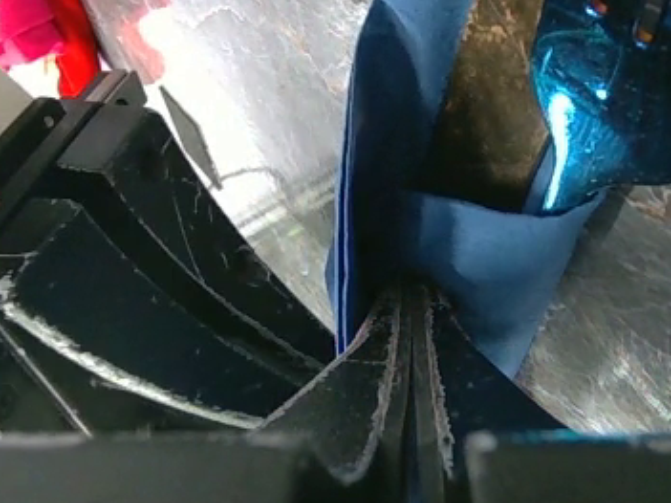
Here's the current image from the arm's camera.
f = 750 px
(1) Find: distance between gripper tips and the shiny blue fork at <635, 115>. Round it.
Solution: 8cm.
